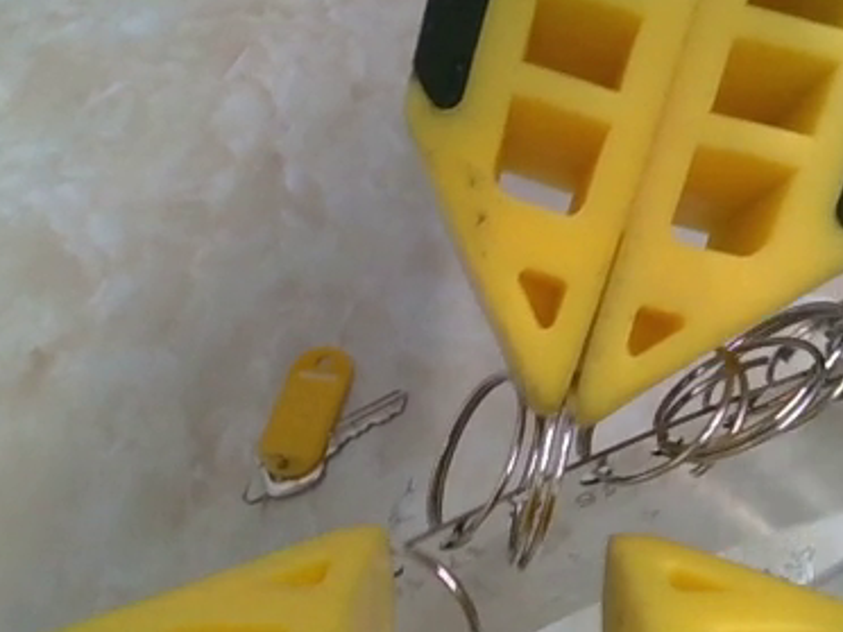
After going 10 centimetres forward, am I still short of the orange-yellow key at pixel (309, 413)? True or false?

true

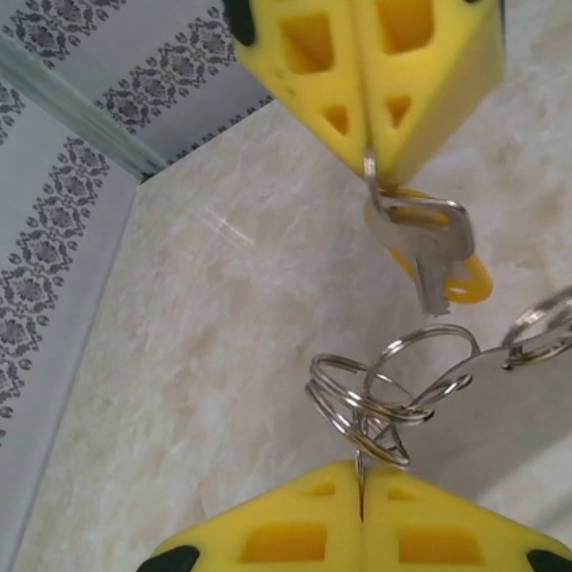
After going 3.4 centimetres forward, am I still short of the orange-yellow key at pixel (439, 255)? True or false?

true

